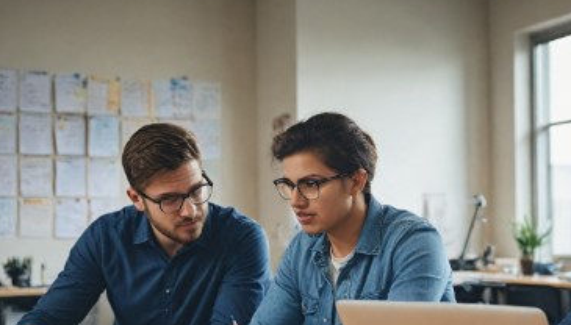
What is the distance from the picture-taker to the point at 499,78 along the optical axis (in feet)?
20.8

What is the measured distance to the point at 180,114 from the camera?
19.6 feet

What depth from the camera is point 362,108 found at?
593 cm

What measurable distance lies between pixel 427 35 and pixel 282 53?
1022 millimetres

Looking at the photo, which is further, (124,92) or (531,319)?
(124,92)

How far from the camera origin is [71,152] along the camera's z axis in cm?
567

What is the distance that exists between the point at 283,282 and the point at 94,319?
3324 millimetres

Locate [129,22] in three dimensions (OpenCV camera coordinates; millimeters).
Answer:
(-946, -851, 5874)

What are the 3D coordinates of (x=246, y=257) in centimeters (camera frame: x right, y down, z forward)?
(-10, 25, 248)

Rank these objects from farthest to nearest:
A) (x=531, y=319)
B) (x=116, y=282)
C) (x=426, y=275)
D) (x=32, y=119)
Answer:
(x=32, y=119)
(x=116, y=282)
(x=426, y=275)
(x=531, y=319)

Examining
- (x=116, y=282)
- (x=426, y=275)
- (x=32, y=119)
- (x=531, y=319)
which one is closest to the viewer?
(x=531, y=319)

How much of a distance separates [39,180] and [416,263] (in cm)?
394

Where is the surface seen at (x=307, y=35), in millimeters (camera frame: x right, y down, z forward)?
(137, -777, 5762)

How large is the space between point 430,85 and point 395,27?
455 mm

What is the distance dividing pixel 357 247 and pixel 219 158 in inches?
156

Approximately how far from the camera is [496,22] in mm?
6371

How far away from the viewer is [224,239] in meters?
2.50

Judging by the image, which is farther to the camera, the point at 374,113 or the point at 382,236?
the point at 374,113

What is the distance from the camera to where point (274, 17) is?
6.00m

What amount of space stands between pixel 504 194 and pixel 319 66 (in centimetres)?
158

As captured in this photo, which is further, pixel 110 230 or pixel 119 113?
pixel 119 113

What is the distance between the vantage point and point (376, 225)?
2.18m

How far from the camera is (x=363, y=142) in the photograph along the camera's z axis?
2.19 m
